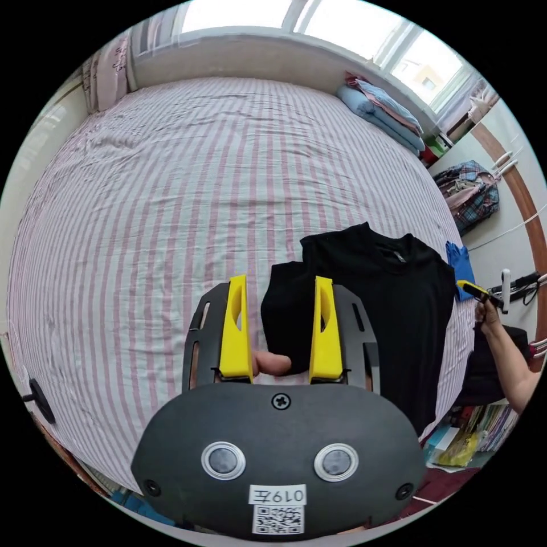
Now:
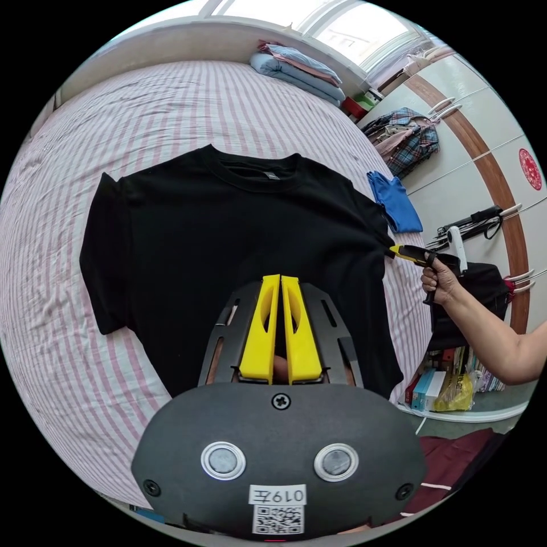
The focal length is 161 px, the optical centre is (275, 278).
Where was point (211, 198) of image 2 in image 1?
[369, 275]
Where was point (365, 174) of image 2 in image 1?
[444, 244]
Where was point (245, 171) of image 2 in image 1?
[386, 252]
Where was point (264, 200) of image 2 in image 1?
[396, 281]
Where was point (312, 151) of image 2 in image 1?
[416, 226]
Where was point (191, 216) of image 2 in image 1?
[358, 290]
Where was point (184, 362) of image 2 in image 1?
hidden
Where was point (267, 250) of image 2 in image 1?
[395, 322]
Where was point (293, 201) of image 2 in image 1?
[409, 281]
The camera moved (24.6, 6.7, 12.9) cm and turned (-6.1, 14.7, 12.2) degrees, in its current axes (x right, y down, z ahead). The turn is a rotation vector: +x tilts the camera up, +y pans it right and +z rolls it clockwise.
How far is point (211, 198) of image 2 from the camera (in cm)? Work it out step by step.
Same point in image 1: (369, 275)
Lens distortion: too large to triangulate
Depth: about 27.0 cm
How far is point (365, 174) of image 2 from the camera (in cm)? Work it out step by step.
Same point in image 1: (444, 244)
Lens distortion: too large to triangulate
Depth: about 58.4 cm
